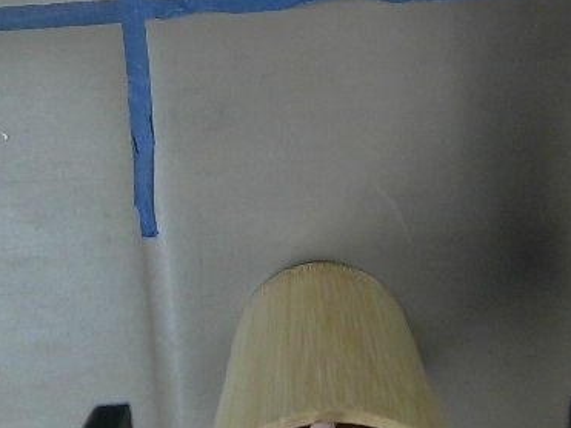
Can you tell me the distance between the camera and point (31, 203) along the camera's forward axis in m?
0.322

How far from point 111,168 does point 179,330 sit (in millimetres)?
81

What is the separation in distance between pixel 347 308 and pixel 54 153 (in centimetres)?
14.6

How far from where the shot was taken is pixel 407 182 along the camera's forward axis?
0.316 metres

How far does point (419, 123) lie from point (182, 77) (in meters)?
0.105

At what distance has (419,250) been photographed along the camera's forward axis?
0.324m

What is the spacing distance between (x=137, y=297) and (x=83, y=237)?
0.037m

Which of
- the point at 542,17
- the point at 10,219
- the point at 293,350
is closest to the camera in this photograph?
the point at 293,350

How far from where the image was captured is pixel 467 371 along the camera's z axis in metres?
0.339

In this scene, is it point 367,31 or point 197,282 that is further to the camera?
point 197,282

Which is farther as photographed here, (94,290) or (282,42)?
(94,290)

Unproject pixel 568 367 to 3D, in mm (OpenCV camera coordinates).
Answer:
(132, 71, 337)

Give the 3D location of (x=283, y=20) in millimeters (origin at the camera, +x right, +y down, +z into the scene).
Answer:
(-1, -83, 299)

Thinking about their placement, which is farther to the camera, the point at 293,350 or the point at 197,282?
the point at 197,282

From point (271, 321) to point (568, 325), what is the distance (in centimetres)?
14.7

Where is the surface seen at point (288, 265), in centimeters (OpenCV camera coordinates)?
(0.1, 2.3, 32.7)

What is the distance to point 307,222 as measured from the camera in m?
0.322

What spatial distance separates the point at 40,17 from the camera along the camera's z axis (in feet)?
0.988

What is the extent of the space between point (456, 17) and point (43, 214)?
20.2cm

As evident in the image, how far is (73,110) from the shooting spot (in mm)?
311

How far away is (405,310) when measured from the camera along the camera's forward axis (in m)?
0.331

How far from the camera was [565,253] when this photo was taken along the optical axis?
323 millimetres

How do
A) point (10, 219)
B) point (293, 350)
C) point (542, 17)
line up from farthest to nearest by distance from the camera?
point (10, 219) > point (542, 17) > point (293, 350)
